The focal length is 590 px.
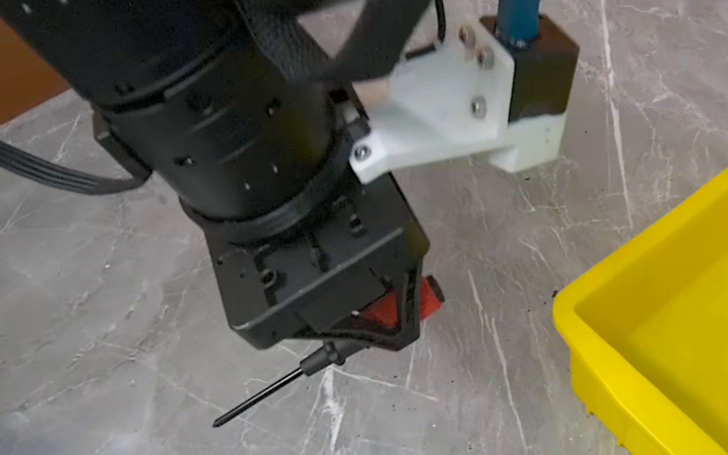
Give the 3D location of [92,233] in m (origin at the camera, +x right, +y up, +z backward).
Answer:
(-0.192, -0.010, -0.504)

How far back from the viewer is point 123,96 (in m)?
0.174

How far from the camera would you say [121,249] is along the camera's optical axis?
484mm

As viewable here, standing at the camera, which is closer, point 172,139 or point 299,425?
point 172,139

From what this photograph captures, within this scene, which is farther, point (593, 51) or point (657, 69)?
point (593, 51)

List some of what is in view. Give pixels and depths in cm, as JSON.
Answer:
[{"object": "shaft", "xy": [274, 386], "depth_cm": 36.4}]

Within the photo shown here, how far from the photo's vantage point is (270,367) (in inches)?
14.78

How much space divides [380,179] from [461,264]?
0.191 m

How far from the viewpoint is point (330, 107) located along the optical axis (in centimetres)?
21.4

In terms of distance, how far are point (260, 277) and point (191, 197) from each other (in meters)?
0.030

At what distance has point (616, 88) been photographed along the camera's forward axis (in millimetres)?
472

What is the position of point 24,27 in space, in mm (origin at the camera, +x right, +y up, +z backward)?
(-73, 40, -164)

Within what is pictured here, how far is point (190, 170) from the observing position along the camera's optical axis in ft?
0.627

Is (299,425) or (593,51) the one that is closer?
(299,425)

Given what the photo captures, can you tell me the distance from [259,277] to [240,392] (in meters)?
0.182

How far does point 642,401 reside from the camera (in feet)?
0.704

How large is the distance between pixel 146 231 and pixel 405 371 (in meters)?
0.240

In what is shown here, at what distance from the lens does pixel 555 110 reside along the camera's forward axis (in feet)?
0.719
